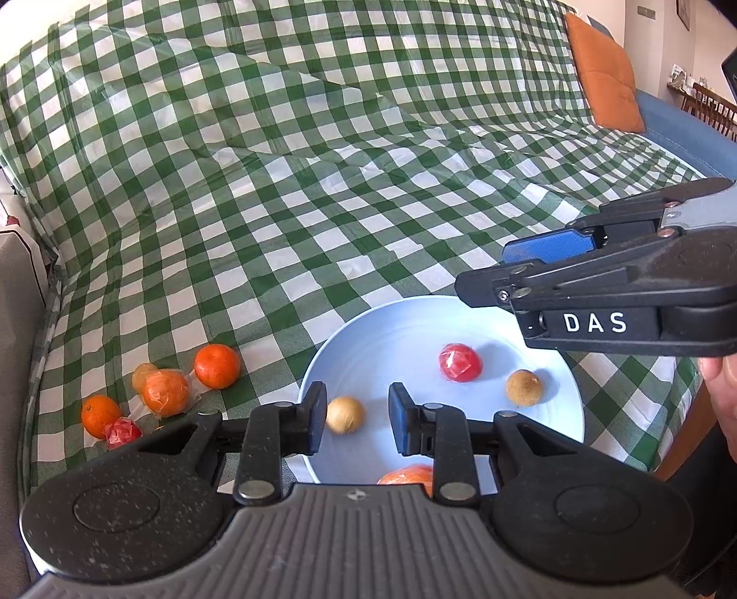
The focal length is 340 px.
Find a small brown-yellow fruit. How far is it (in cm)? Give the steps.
Pixel: (346, 414)
Edge pixels: (345, 396), (345, 433)
Span in the image = 433 − 396 = 37 px
True span ≈ 2.5 cm
Distance from the camera = focal length × true span / span in the image = 340 × 2.5 / 37 = 23.0 cm
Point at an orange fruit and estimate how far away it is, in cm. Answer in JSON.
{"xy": [216, 362], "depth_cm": 24.7}
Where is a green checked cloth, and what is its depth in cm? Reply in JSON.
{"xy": [247, 175], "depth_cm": 45.7}
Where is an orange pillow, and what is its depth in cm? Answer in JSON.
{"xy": [602, 63], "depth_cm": 69.1}
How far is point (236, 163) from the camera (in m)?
0.45
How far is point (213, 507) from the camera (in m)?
0.05
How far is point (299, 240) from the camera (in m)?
0.39
